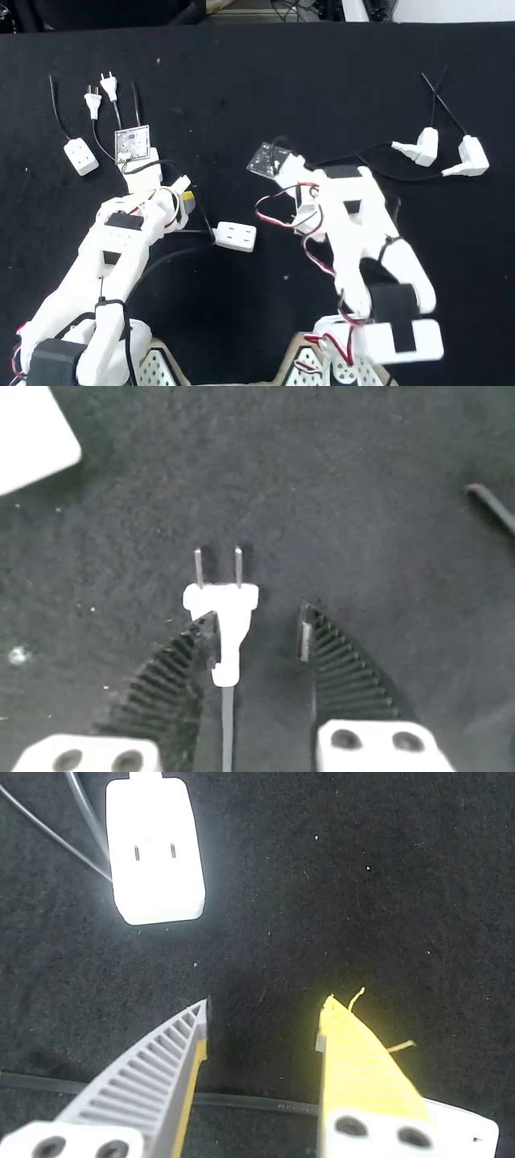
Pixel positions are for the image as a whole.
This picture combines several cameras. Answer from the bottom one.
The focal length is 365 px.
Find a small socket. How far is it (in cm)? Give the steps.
Position in the image: (155, 852)
Edge pixels: (109, 852), (197, 841)
Size in the image = sqrt((197 - 109)^2 + (852 - 841)^2) = 89 px
Actual size: about 3.0 cm
Distance = focal length * actual size / size in the image = 365 * 3.0 / 89 = 12.3 cm
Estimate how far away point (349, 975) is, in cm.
15.9
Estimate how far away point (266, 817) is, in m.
0.16
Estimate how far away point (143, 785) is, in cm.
13.0
